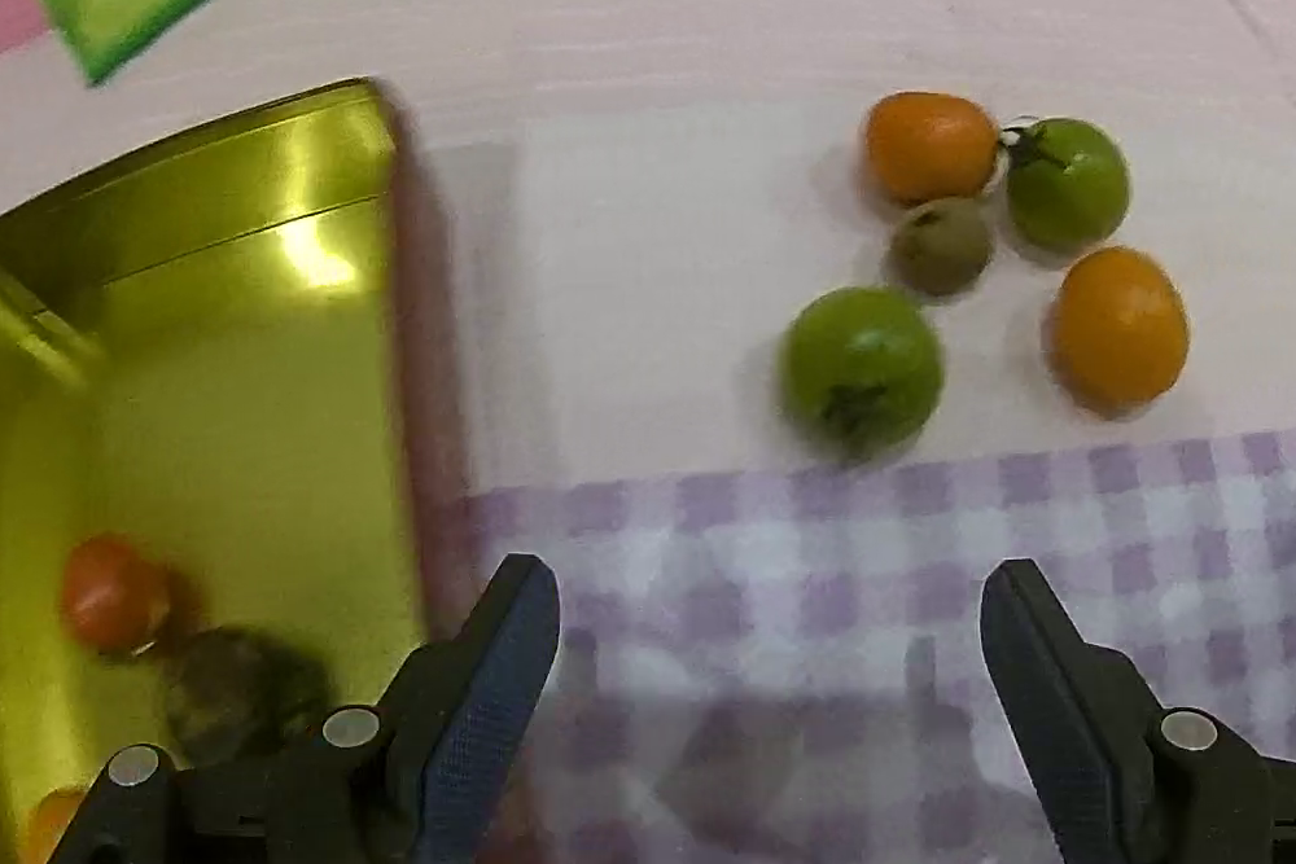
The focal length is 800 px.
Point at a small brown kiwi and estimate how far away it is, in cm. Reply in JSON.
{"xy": [941, 248], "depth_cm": 18.6}
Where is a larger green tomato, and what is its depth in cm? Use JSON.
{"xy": [863, 371], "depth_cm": 16.0}
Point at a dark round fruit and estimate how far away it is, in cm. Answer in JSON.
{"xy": [226, 694], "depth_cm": 12.6}
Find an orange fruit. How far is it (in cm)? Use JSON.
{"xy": [1120, 328], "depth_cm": 17.1}
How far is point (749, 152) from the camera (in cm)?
22.2
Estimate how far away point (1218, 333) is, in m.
0.20
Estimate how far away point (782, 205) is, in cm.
21.3
